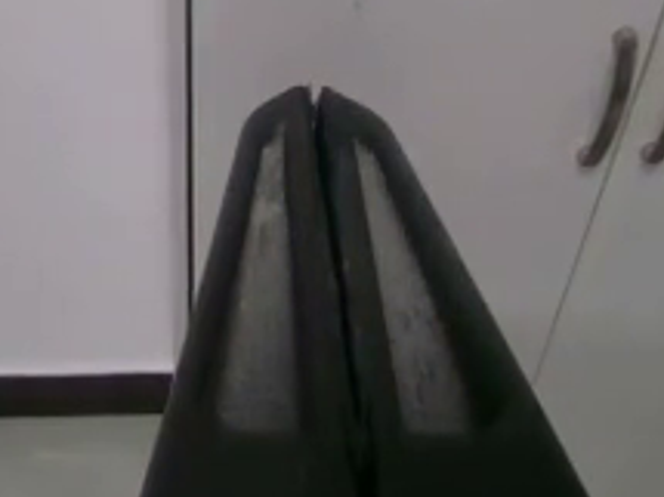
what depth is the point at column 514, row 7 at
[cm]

Approx. 49.1 cm.

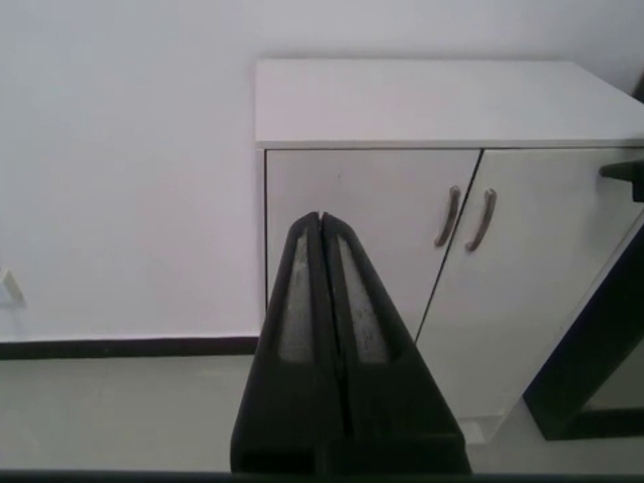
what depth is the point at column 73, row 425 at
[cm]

Approx. 93.2 cm.

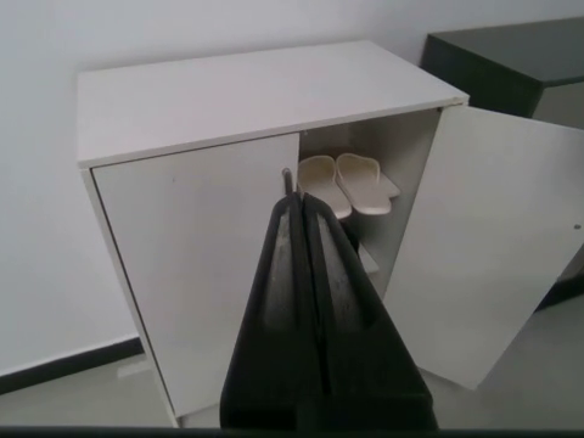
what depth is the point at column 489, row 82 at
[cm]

Approx. 66.5 cm.

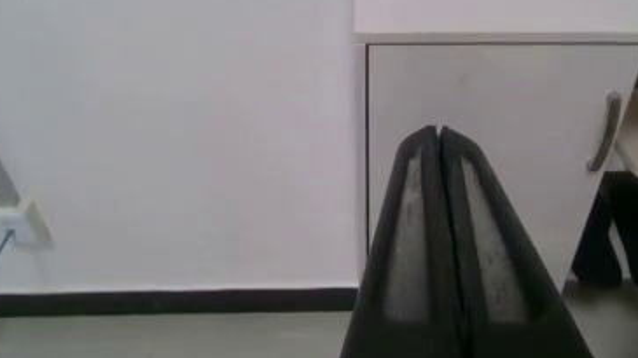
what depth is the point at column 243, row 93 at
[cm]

Approx. 80.3 cm.

